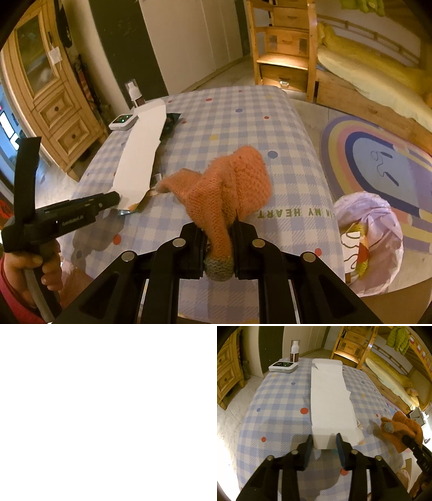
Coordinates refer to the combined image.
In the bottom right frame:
Out of the surface at (355, 373) and the checked tablecloth at (277, 401), closest to the camera is the checked tablecloth at (277, 401).
Out of the surface at (331, 442) and the long flattened white cardboard box at (328, 401), closest to the camera is the surface at (331, 442).
Out of the surface at (363, 430) and the surface at (328, 351), closest to the camera is the surface at (363, 430).
Out of the surface at (282, 466) and the surface at (292, 395), closest to the camera is the surface at (282, 466).
The image puts the surface at (344, 394) at a depth of 0.17 meters.
The Euclidean distance from the surface at (344, 394) to the checked tablecloth at (277, 401) measures 0.14 meters.
